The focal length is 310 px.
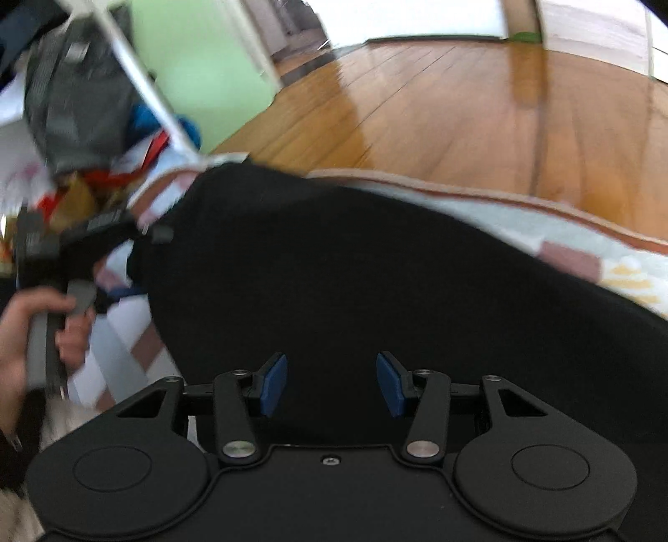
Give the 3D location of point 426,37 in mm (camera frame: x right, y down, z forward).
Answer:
(441, -1090, 1017)

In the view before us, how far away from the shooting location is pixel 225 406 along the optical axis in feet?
0.234

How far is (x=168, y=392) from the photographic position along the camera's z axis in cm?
7.7

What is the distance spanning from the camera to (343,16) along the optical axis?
1.142 metres

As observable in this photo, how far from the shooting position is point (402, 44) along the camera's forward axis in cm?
106.7

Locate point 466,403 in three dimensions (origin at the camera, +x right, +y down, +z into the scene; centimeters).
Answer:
(4.1, 3.6, 8.2)

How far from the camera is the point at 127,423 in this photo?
5.7 centimetres

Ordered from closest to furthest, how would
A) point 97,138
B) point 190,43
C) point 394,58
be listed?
point 97,138 < point 190,43 < point 394,58

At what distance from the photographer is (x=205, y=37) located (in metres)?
0.665

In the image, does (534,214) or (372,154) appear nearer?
(534,214)

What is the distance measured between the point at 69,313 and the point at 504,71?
1.003 m

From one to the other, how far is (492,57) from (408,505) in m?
1.109

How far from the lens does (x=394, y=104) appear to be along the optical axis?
23.06 inches

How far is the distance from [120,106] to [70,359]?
1.994 ft

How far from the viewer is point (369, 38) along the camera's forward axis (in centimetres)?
119.3

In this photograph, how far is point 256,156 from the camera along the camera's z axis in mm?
641

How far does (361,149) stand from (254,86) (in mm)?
658

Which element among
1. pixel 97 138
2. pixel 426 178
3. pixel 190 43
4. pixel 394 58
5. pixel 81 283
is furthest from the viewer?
pixel 394 58

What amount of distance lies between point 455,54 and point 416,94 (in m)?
0.449

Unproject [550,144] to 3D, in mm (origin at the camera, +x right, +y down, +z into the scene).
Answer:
(339, -210, 350)

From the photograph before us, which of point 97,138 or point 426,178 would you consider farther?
point 97,138

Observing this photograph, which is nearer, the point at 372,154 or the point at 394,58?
the point at 372,154
